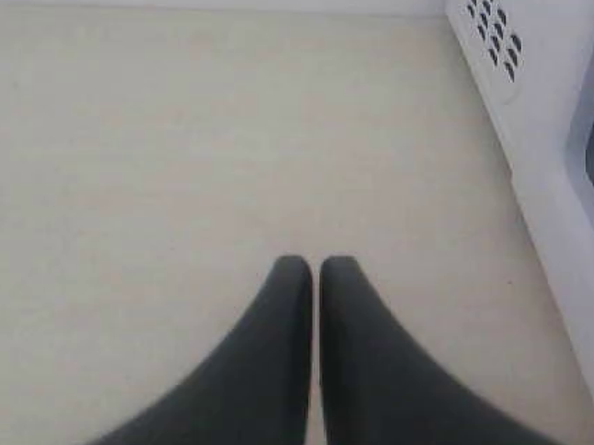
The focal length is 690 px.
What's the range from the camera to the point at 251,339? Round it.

about 0.09 metres

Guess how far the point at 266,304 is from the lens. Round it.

about 0.10 metres

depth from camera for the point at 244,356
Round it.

about 0.08 metres

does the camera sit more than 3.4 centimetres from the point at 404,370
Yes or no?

yes

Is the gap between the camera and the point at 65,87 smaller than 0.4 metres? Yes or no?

no

